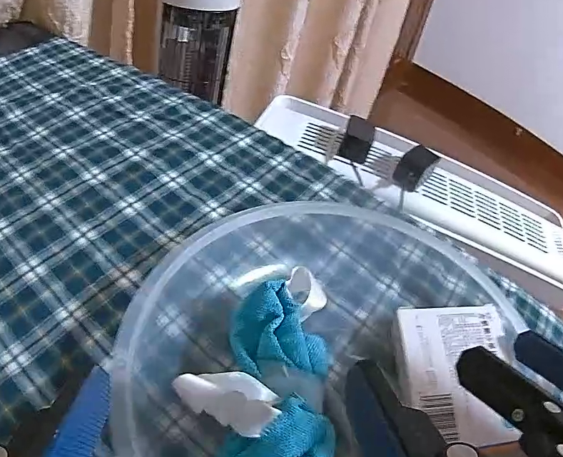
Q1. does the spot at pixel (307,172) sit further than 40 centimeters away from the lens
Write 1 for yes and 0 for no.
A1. 0

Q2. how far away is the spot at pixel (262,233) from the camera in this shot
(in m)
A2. 0.239 meters

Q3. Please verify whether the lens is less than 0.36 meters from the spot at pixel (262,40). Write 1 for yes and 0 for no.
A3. 0

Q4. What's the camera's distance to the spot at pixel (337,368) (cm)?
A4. 22.2 centimeters

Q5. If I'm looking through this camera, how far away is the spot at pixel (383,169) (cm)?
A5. 60.3 centimeters

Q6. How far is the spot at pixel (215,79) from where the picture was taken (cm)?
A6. 65.0 centimeters

